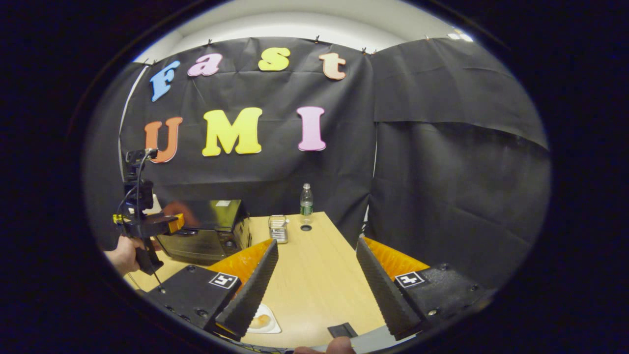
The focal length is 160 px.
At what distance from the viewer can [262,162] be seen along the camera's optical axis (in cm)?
85.3

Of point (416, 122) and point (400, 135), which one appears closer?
point (416, 122)

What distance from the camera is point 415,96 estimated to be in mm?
661

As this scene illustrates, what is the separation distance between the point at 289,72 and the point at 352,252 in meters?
1.181

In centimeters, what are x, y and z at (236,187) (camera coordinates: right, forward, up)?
(-45.2, 82.9, -4.6)

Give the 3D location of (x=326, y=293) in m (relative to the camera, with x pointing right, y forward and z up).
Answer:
(0.033, 0.341, -0.368)

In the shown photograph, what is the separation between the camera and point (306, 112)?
0.871 m

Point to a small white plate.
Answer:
(272, 326)

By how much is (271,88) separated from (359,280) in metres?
1.138

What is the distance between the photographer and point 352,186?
108.2 cm

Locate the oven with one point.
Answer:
[206, 231]

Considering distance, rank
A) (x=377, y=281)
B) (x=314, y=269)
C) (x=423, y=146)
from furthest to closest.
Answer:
(x=423, y=146) > (x=314, y=269) > (x=377, y=281)

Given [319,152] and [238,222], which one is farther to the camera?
[319,152]

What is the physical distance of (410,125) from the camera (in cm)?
74.4

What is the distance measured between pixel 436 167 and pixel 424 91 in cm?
50.6

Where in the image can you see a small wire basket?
(278,228)

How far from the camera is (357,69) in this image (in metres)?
0.906

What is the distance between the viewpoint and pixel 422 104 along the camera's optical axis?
63.0cm

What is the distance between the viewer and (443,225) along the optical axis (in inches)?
22.10

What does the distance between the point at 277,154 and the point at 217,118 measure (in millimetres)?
447
